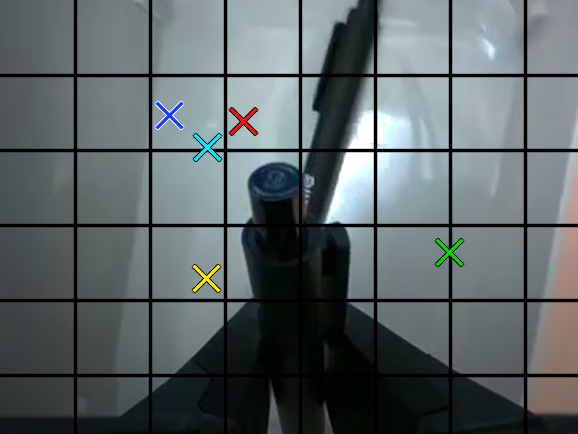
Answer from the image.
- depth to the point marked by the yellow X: 182 millimeters
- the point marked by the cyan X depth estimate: 183 millimeters
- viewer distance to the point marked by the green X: 164 millimeters
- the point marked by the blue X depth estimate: 186 millimeters
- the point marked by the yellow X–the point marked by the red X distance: 59 millimeters
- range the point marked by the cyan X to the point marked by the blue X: 20 millimeters
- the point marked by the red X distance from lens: 181 millimeters
